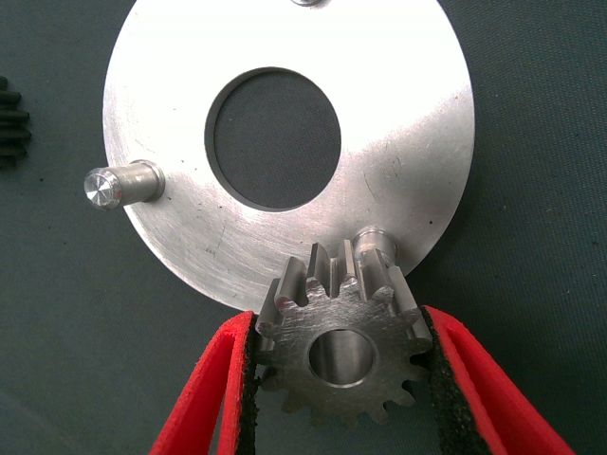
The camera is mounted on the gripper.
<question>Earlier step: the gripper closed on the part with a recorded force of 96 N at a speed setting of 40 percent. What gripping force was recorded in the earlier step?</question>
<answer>The recorded gripping force was 96 N.</answer>
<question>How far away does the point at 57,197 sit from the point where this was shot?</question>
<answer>approx. 16.4 cm</answer>
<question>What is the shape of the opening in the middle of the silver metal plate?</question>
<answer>The opening is circular.</answer>
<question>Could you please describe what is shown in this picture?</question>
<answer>A gripper with red and black fingers holds a metal gear near a flat silver metal plate with protruding pins, while part of another gear is visible at the left edge.</answer>
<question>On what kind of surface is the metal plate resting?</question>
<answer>A dark, textured surface</answer>
